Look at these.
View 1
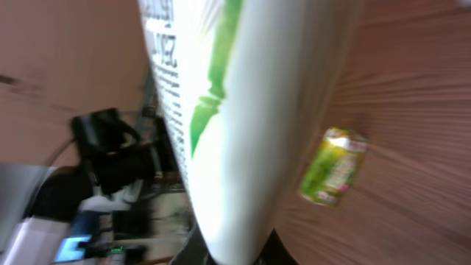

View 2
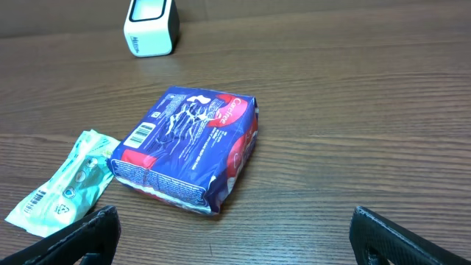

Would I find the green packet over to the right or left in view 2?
left

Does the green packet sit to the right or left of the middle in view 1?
right

